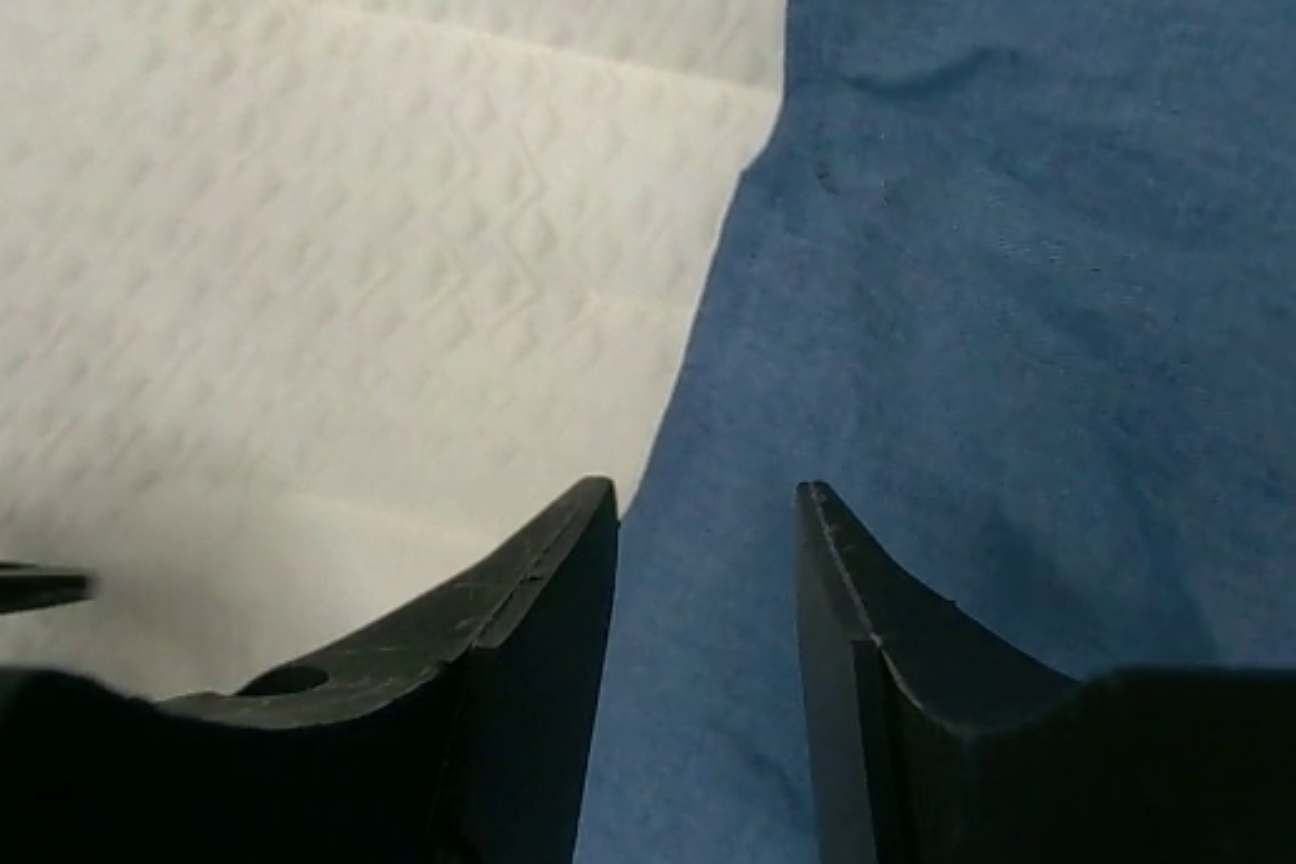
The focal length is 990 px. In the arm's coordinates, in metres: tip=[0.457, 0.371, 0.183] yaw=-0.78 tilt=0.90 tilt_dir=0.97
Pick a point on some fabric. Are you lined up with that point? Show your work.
Fabric: at (1116, 267)
Where the gripper would land if lowered straight down: (783, 463)
Offset right in the image ≈ 0.067 m
Offset up in the image ≈ 0.040 m
Image right, in the arm's axes = (cos(yaw), sin(yaw)) = (cos(-0.78), sin(-0.78)) = (0.711, -0.703)
Image up, in the arm's axes = (-sin(yaw), cos(yaw)) = (0.703, 0.711)
Move = offset right * image right + offset up * image up = 0.067 * (0.711, -0.703) + 0.040 * (0.703, 0.711) = (0.076, -0.019) m
New position = tip + move = (0.457, 0.371) + (0.076, -0.019) = (0.533, 0.352) m
Length of the move = sqrt(0.076^2 + (-0.019)^2) = 0.078 m
Lined up (within 0.02 m)? 0.078 >= 0.02, so no
